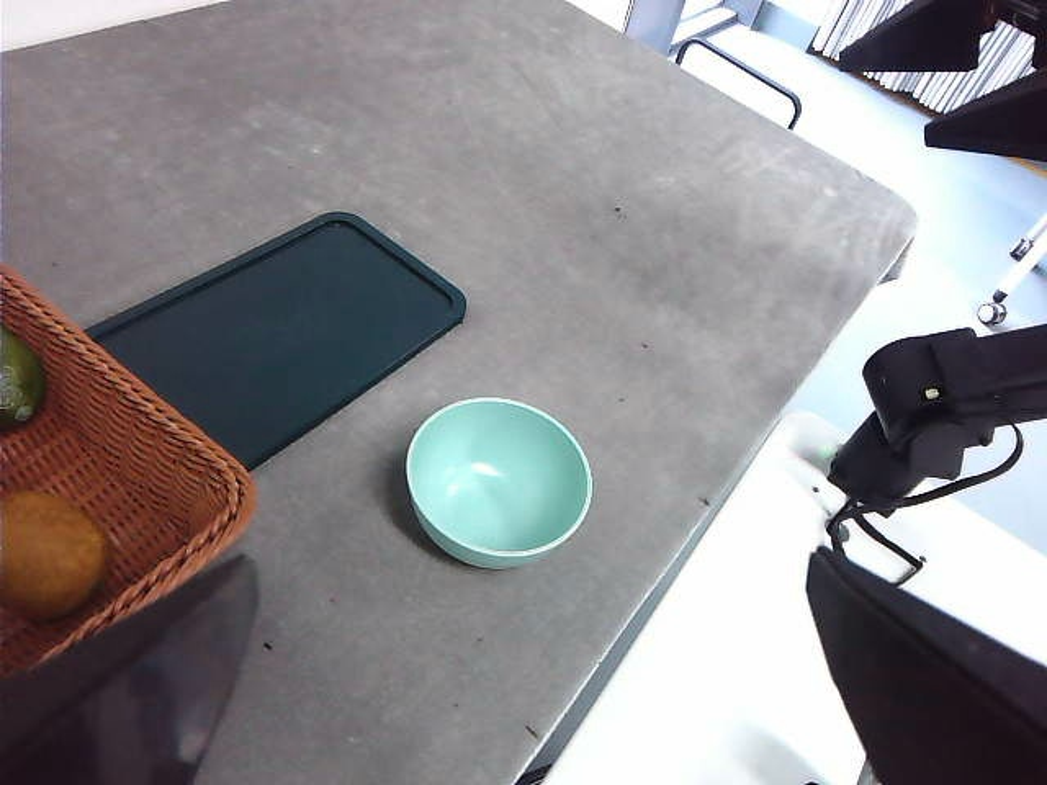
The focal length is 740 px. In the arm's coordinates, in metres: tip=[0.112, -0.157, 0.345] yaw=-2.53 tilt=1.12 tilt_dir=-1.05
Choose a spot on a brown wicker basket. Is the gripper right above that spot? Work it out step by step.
Brown wicker basket: pixel (103, 445)
Going straight down, the gripper lands: below the picture
Offset right in the picture ≈ -0.217 m
Offset up in the picture ≈ 0.228 m
Picture right, in the arm's axes = (cos(yaw), sin(yaw)) = (cos(-2.53), sin(-2.53)) = (-0.819, -0.574)
Picture up, in the arm's axes = (-sin(yaw), cos(yaw)) = (0.574, -0.819)
Move = offset right * picture right + offset up * picture up = -0.217 * (-0.819, -0.574) + 0.228 * (0.574, -0.819) = (0.309, -0.062) m
Goal = tip + move = (0.112, -0.157) + (0.309, -0.062) = (0.421, -0.219) m
Distance to move = sqrt(0.309^2 + (-0.062)^2) = 0.315 m
Lined up (within 0.02 m)? 0.315 >= 0.02, so no
